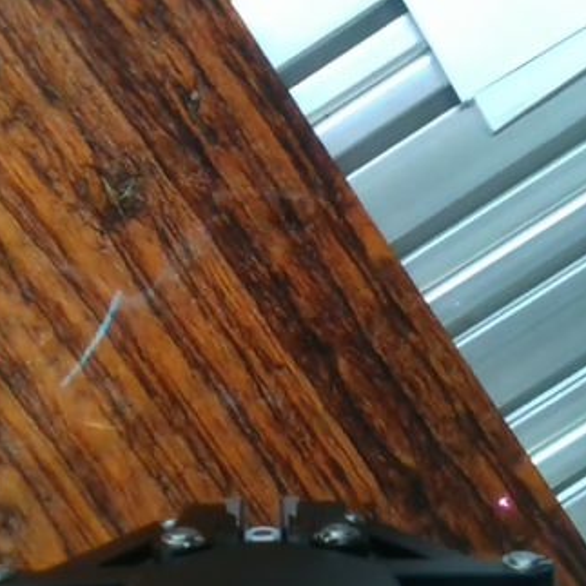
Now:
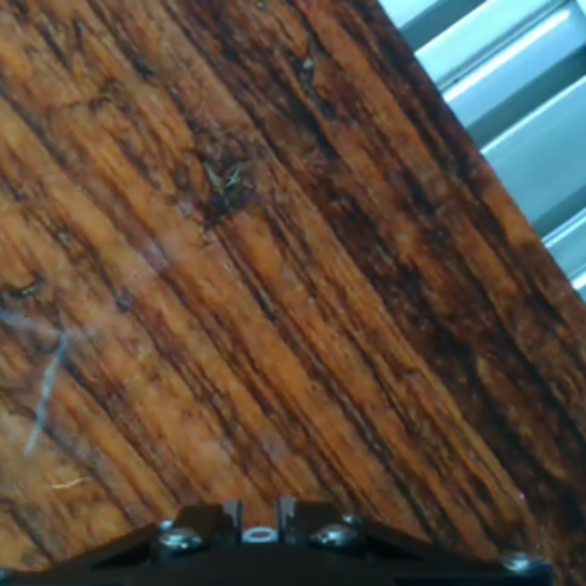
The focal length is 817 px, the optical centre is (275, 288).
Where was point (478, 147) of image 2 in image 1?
[343, 174]
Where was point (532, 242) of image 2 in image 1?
[389, 258]
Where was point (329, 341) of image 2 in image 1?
[208, 337]
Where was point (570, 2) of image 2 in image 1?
[428, 52]
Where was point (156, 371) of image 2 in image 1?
[56, 354]
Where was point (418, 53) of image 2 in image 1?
[292, 90]
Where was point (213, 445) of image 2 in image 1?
[103, 421]
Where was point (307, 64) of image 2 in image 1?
[194, 96]
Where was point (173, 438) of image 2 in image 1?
[68, 413]
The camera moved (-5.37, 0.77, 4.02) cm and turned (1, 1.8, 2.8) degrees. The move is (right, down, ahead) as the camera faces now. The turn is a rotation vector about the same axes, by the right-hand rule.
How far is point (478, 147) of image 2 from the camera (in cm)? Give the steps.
In image 1: (343, 174)
Lens distortion: small
Corrected for the turn = (343, 174) rotated by (-1, -1.8, -2.8) degrees = (312, 186)
Parallax in x = 312 - 478 = -166 px
Pixels from centre = 312 - 275 = 37 px
Depth = (focal length * move right - pixels from centre * move ahead) / parallax = (817 * (-5.37) - 37 * 4.02) / (-166) = (-4387.29 - 148.74) / (-166) = -4536.03 / (-166) = 27.3 cm
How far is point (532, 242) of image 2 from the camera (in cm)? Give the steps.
In image 1: (389, 258)
Lens distortion: small
Corrected for the turn = (389, 258) rotated by (-1, -1.8, -2.8) degrees = (362, 267)
Parallax in x = 362 - 532 = -170 px
Pixels from centre = 362 - 275 = 87 px
Depth = (focal length * move right - pixels from centre * move ahead) / parallax = (817 * (-5.37) - 87 * 4.02) / (-170) = (-4387.29 - 349.74) / (-170) = -4737.03 / (-170) = 27.9 cm
